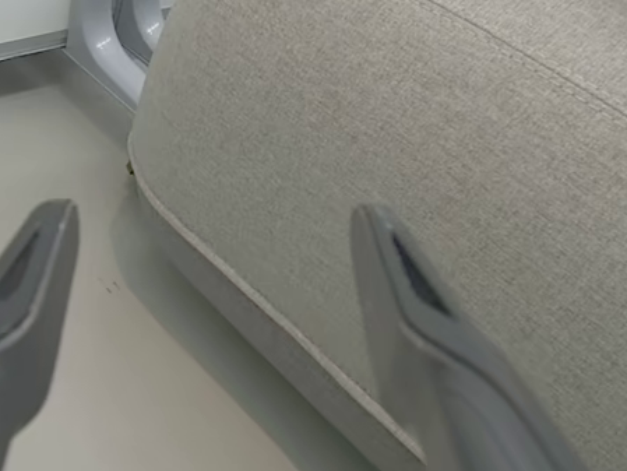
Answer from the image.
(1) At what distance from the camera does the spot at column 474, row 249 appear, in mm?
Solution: 346 mm
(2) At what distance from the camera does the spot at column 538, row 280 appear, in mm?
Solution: 334 mm
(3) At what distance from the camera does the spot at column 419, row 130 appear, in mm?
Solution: 346 mm
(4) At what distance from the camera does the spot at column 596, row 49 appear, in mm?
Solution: 336 mm
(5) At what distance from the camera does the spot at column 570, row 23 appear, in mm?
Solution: 343 mm
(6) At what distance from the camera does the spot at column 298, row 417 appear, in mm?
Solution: 537 mm
